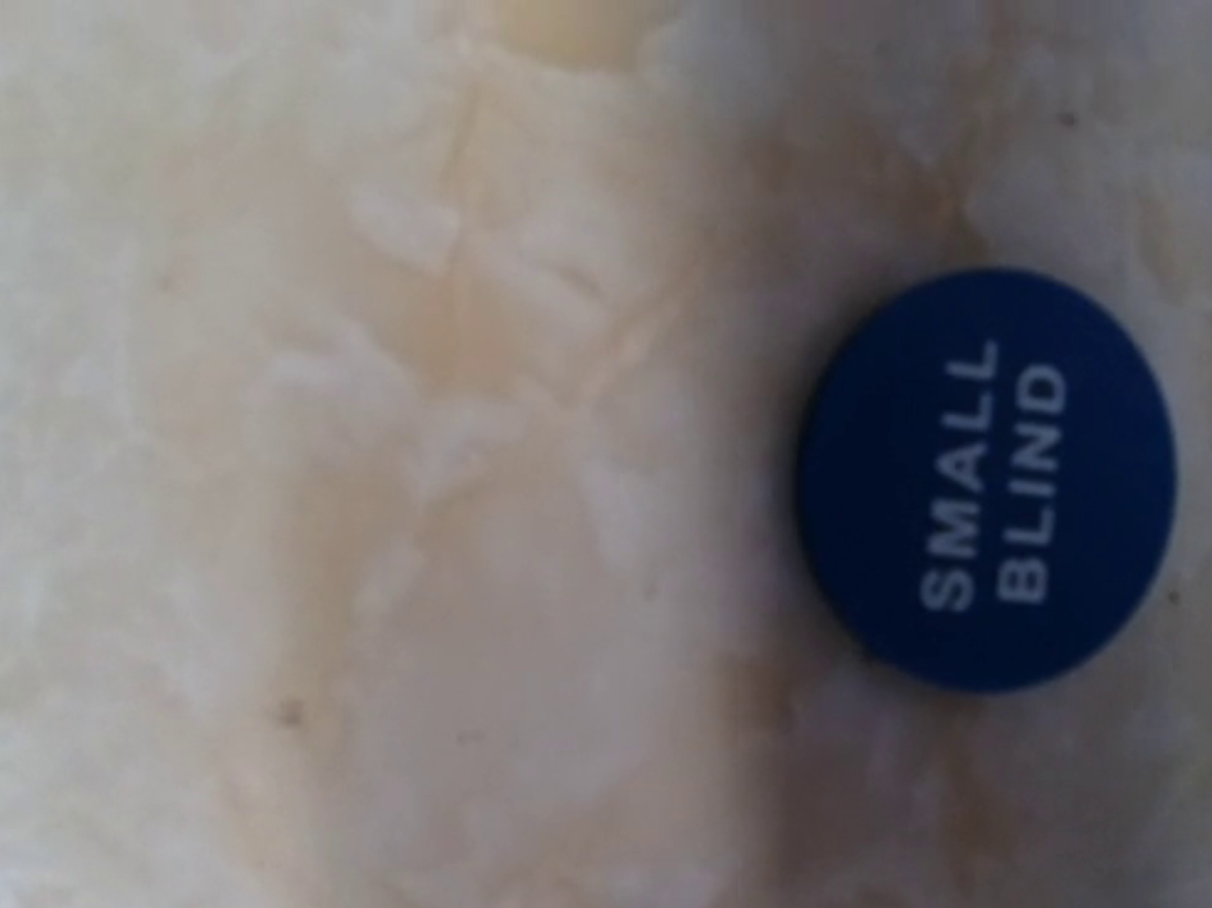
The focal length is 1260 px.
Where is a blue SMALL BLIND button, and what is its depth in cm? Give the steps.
Location: (988, 455)
Edge pixels: (987, 272), (987, 692)
Span in the image = 692 − 272 = 420 px
True span ≈ 4.8 cm
Depth = focal length × true span / span in the image = 1260 × 4.8 / 420 = 14.4 cm
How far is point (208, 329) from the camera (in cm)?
12.5
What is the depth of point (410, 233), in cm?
12.7
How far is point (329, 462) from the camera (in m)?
0.128
